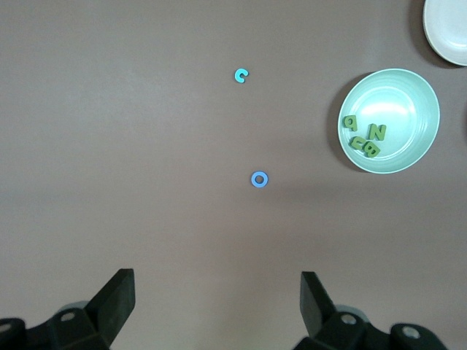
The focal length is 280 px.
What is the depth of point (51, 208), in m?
0.576
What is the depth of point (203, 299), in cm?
62.8
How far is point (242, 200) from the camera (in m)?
0.585
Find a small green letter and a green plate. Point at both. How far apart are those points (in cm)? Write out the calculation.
Small green letter: pixel (351, 119), depth ≈ 54.7 cm
Green plate: pixel (388, 123), depth ≈ 55.6 cm
Gap across the image ≈ 7.8 cm
Depth gap = 55.6 − 54.7 = 0.9 cm
Straight-line distance = √(gap across the image² + depth gap²) = √(7.8² + 0.9²) = 7.9 cm
